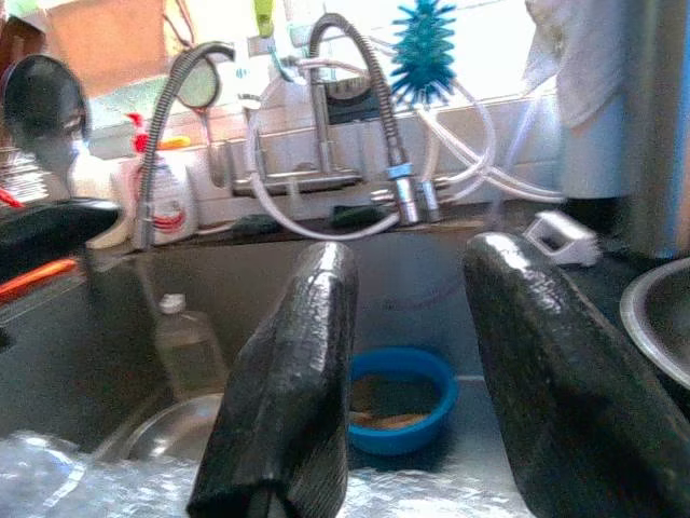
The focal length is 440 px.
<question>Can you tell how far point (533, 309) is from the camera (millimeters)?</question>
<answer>65 mm.</answer>
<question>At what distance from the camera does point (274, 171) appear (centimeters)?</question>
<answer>60.2 cm.</answer>
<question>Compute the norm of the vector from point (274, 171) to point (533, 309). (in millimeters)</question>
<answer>564 mm.</answer>
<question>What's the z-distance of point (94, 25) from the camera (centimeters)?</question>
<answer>61.4 cm.</answer>
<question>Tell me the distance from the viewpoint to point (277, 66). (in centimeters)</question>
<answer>51.9 cm.</answer>
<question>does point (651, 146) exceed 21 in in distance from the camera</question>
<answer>No.</answer>
